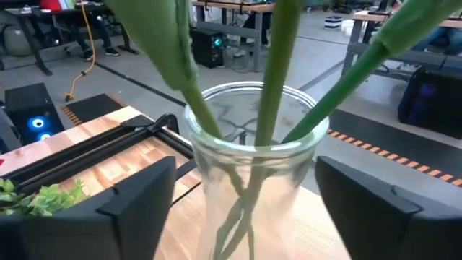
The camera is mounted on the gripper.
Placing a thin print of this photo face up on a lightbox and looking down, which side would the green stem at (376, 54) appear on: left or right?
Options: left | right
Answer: right
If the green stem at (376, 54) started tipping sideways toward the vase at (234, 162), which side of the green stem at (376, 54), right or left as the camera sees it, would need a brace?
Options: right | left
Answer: left
